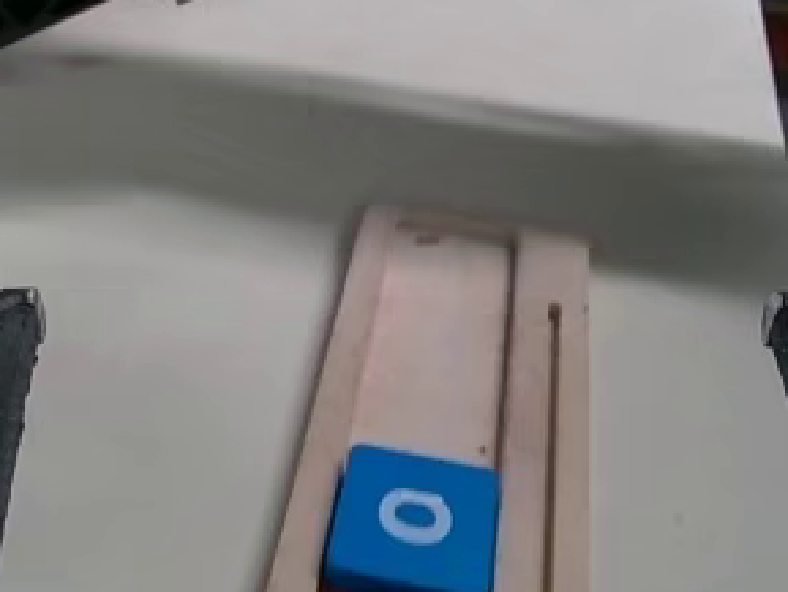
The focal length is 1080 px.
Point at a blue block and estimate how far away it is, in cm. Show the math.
Location: (413, 519)
Edges: (337, 513), (494, 548)
Span in pixels = √((494 - 337)² + (548 - 513)²) = 161 px
True span ≈ 3.1 cm
Depth = focal length × true span / span in pixels = 1080 × 3.1 / 161 = 20.8 cm
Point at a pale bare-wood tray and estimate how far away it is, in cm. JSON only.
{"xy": [456, 350], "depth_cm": 26.0}
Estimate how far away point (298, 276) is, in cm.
27.6
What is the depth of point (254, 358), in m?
0.253
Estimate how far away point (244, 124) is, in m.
0.324
